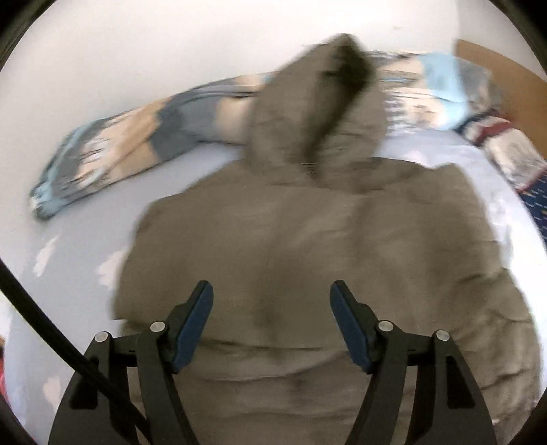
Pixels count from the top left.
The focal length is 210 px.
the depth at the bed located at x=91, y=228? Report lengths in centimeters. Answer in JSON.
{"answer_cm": 30.9}
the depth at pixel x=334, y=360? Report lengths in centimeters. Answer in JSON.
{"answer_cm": 11.8}
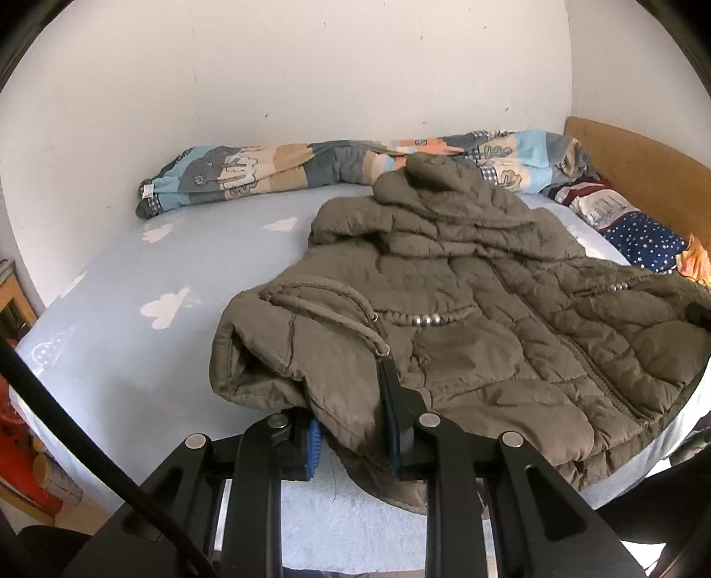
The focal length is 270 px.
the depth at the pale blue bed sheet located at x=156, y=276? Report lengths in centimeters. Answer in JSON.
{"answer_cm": 40.9}
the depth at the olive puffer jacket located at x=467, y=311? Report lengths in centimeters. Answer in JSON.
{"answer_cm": 27.0}
